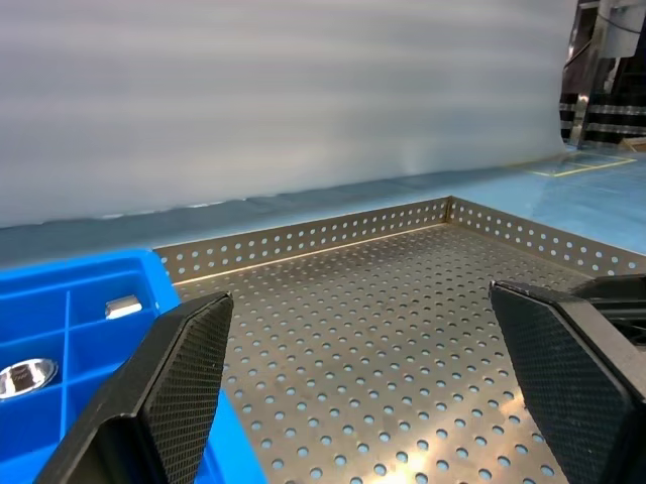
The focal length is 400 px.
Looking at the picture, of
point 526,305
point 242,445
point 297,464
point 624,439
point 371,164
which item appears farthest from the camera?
point 371,164

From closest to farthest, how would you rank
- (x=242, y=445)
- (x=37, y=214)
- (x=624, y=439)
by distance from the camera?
(x=624, y=439) → (x=242, y=445) → (x=37, y=214)

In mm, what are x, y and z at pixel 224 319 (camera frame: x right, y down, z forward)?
(-24, 18, 98)

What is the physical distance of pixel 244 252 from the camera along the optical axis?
43.0 cm

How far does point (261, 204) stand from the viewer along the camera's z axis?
0.606 metres

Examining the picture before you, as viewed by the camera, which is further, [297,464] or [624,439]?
[297,464]

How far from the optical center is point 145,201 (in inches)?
22.25

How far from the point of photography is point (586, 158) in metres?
1.035

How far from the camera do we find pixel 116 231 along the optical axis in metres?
0.496

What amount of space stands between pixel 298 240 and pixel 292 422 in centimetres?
24.7

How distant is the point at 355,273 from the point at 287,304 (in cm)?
9.5

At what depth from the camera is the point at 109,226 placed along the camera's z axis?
511mm

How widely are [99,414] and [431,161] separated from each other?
821 millimetres

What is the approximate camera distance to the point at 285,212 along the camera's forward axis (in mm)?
570

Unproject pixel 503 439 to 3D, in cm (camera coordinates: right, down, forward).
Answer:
(10.7, 11.5, 23.2)

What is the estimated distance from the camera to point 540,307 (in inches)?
3.21

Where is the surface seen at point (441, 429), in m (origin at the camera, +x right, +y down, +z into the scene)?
(0.072, 0.112, 0.239)

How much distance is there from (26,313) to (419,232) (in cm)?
43.2

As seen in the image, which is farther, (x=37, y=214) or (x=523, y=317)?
(x=37, y=214)

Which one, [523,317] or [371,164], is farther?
[371,164]

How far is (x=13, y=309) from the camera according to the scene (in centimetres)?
26.7

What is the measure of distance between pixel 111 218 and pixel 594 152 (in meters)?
1.234

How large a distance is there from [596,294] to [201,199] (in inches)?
20.43
